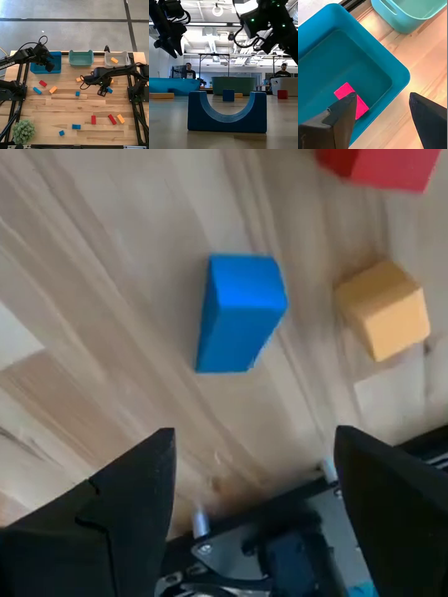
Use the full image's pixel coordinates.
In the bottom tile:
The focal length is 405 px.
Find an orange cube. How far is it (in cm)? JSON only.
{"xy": [382, 311], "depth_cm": 17.5}
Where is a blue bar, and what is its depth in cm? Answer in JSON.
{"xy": [239, 311], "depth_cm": 16.5}
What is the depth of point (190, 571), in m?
0.32
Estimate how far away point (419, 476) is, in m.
0.07
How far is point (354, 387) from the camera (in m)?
0.25
